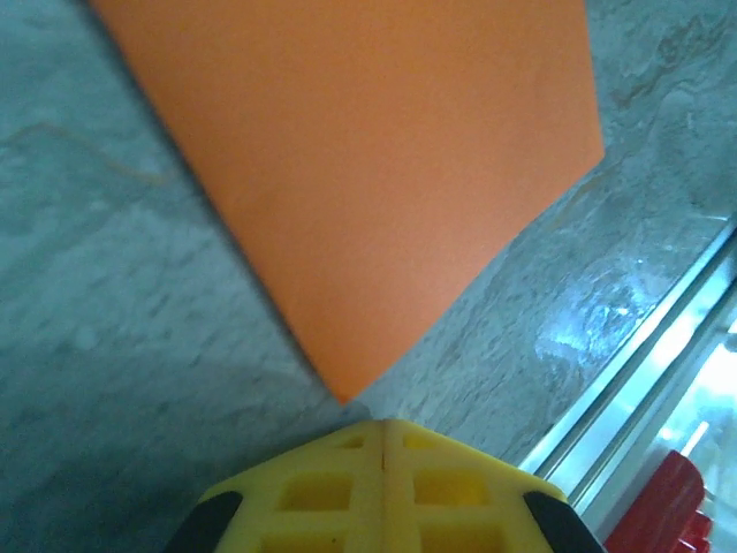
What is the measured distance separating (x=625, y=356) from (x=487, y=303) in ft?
0.292

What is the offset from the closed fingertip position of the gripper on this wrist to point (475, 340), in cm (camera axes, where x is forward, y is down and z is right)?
(1.4, -2.0, 2.3)

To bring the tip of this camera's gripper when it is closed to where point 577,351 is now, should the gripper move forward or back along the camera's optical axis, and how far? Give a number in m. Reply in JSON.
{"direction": "forward", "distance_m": 0.046}

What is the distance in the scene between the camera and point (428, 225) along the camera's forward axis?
0.293 ft

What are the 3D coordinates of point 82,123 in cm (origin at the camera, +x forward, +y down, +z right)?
(5.3, -1.8, -3.5)

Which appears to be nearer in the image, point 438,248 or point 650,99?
point 438,248

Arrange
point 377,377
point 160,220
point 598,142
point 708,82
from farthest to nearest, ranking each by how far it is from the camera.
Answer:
point 708,82, point 598,142, point 377,377, point 160,220

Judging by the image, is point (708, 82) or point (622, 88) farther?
point (708, 82)

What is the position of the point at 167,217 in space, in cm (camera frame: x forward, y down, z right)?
(6.2, -0.8, -2.8)

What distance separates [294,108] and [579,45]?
0.077 m

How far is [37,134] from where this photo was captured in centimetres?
5.1

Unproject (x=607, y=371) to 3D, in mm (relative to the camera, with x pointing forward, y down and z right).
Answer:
(156, 33, 81)

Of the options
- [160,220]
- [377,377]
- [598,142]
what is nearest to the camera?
[160,220]

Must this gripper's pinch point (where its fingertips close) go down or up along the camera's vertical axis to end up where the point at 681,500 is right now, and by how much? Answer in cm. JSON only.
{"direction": "down", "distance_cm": 5.7}

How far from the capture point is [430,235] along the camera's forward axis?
90 millimetres

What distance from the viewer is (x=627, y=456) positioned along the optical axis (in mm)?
180

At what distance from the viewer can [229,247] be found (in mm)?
67

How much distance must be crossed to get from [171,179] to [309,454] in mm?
48

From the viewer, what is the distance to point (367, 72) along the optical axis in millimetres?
74

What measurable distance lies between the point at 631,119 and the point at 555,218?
4.2 cm

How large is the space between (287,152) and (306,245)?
0.015 meters

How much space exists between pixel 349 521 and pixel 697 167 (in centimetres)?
17.6

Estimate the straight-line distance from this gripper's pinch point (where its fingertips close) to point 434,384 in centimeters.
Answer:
1.9

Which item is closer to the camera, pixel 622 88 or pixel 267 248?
pixel 267 248

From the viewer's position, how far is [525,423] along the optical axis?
5.11 inches

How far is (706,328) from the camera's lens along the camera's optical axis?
21.1 centimetres

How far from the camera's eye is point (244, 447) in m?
0.076
